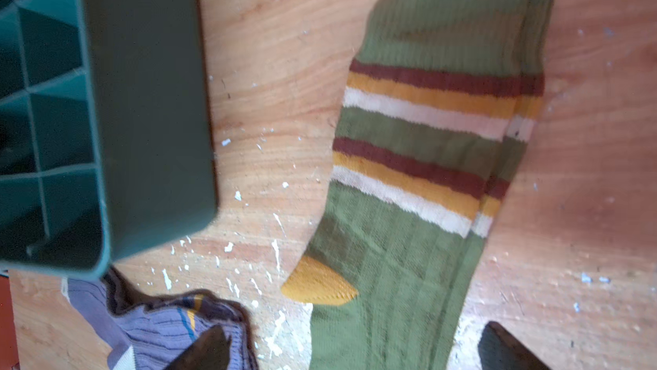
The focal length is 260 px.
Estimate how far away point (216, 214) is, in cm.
23.0
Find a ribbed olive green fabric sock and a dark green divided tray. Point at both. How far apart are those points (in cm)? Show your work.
Ribbed olive green fabric sock: at (446, 79), depth ~ 13.2 cm
Dark green divided tray: at (101, 177), depth ~ 14.8 cm
Offset in the image plane ~ 19.4 cm
Depth offset = 14.8 - 13.2 = 1.6 cm
Distance = sqrt(offset in the image plane**2 + depth offset**2) = sqrt(19.4**2 + 1.6**2) = 19.5 cm
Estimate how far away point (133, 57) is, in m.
0.17
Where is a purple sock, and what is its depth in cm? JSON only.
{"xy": [148, 328], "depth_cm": 26.8}
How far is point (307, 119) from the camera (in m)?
0.18
